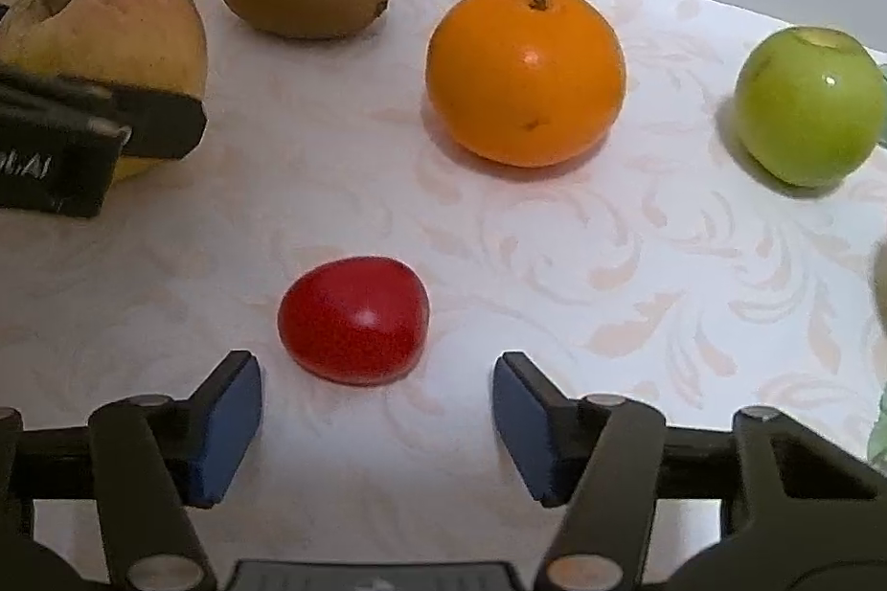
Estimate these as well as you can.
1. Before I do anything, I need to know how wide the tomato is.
1.4 inches
